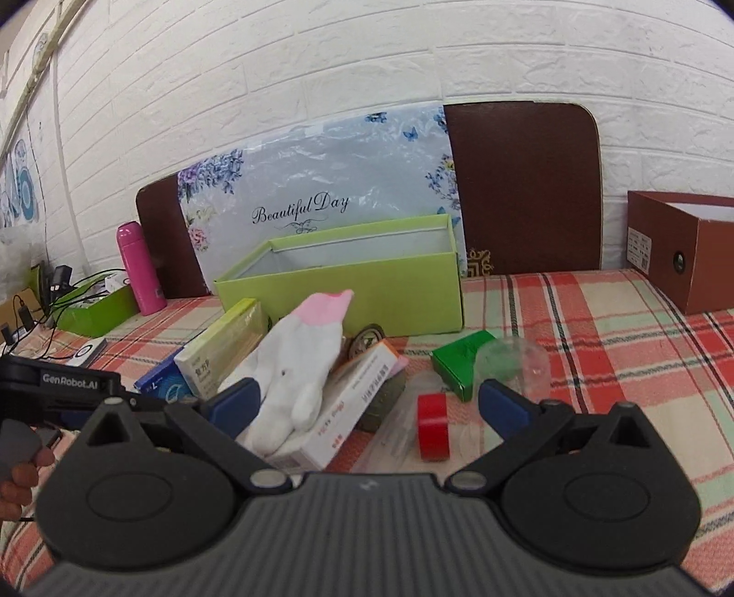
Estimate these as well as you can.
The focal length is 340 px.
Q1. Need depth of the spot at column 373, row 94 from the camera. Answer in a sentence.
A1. The spot at column 373, row 94 lies at roughly 0.433 meters from the camera.

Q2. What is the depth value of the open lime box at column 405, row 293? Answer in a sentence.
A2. Relative to the camera, the open lime box at column 405, row 293 sits at a depth of 0.339 meters.

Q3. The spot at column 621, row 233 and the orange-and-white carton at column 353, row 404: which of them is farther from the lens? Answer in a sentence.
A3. As for the spot at column 621, row 233 and the orange-and-white carton at column 353, row 404, the farther away is the spot at column 621, row 233.

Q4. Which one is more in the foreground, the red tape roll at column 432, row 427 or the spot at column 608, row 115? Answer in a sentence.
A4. Between the red tape roll at column 432, row 427 and the spot at column 608, row 115, the one that comes first in depth is the red tape roll at column 432, row 427.

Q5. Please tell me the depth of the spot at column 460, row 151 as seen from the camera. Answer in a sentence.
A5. The estimated depth of the spot at column 460, row 151 from the camera is 0.418 meters.

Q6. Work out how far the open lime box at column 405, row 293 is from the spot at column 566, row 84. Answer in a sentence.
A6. Measured in 3D, the distance from the open lime box at column 405, row 293 to the spot at column 566, row 84 is 0.381 meters.

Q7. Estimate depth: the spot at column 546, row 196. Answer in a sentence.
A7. The distance between the lens and the spot at column 546, row 196 is 0.408 meters.

